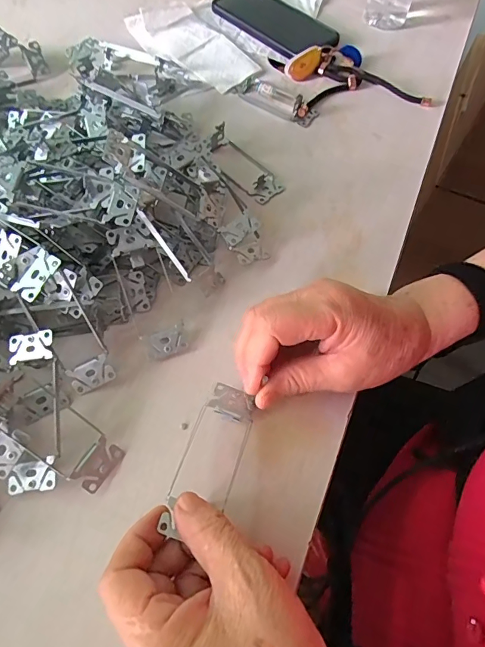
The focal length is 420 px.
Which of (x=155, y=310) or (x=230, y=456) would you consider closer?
(x=230, y=456)

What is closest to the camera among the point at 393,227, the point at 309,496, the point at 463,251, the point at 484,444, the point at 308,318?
the point at 308,318

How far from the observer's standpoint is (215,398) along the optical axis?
0.299m

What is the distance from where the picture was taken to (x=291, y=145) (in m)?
0.447

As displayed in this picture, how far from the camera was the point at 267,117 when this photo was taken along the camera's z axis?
1.513 feet

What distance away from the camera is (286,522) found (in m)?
0.276

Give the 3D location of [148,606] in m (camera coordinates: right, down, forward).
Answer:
(-0.045, 0.135, 0.199)

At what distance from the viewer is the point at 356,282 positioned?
368mm

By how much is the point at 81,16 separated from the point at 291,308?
0.530 m

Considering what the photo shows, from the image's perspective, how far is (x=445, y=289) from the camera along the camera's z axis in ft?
0.980

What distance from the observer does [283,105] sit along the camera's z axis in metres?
0.464

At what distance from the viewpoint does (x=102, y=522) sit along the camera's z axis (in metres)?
0.270

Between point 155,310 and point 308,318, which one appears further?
point 155,310

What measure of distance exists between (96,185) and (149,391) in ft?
0.540

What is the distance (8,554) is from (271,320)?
22.1 cm

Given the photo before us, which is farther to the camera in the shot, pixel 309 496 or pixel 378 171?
pixel 378 171

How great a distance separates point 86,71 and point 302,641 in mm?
547

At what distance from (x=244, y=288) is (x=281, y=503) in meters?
0.169

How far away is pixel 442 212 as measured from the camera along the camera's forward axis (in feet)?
2.775

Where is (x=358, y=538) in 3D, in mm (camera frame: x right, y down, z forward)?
(103, 191, 369)

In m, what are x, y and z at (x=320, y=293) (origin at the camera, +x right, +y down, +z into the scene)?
(0.050, -0.019, 0.265)

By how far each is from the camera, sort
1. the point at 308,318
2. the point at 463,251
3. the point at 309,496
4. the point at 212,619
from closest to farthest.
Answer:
the point at 212,619 → the point at 308,318 → the point at 309,496 → the point at 463,251

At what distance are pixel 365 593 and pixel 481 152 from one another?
721mm
